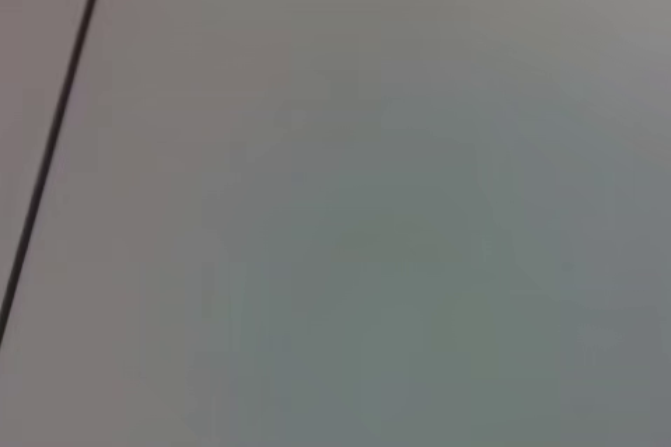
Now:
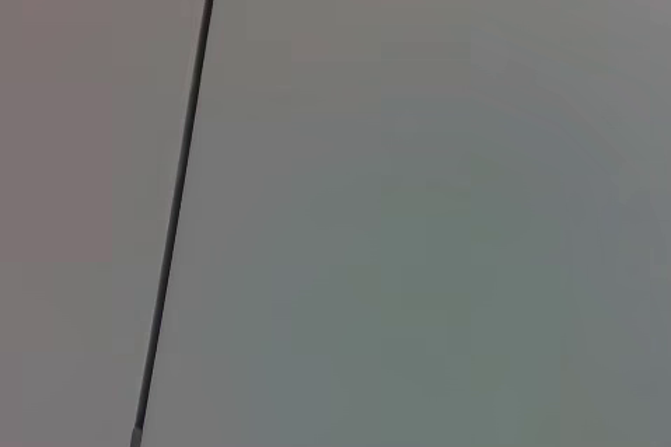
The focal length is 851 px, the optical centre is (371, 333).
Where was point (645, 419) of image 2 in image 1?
out of view
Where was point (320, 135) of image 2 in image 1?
[200, 158]
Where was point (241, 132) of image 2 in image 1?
[114, 144]
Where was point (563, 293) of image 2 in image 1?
[432, 345]
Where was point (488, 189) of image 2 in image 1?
[367, 235]
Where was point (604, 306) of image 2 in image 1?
[469, 361]
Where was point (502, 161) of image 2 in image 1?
[383, 209]
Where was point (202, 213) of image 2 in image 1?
[61, 227]
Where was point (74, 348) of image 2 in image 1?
out of view
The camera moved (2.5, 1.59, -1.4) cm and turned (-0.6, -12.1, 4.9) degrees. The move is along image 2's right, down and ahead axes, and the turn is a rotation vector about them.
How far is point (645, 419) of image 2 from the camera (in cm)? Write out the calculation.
Match in image 1: out of view, so can't triangulate
Depth ≈ 43.9 cm
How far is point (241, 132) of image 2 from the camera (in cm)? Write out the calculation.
Match in image 1: (114, 144)
Lens distortion: small
Without the rotation = (114, 144) rotated by (0.6, 12.1, -4.9) degrees = (286, 157)
Parallax in x = 286 - 241 = 45 px
Pixels from centre = 286 - 371 = -85 px
Depth = (focal length * move right - pixels from centre * move ahead) / parallax = (851 * 2.5 - (-85) * (-1.4)) / 45 = (2127.5 - 119) / 45 = 2008.5 / 45 = 44.6 cm
